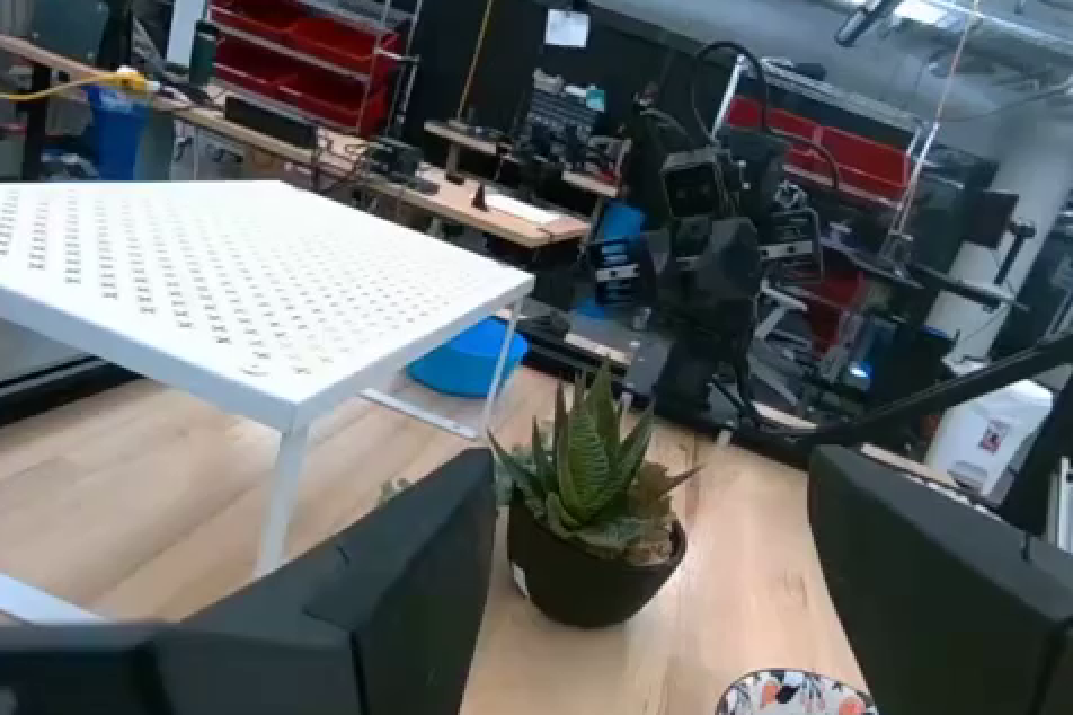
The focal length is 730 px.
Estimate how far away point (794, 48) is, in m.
3.87
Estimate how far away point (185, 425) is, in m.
0.46
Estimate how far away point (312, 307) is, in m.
0.33
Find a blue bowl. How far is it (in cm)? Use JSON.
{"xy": [454, 371], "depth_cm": 63.3}
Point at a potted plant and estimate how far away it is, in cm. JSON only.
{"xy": [593, 528], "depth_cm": 36.1}
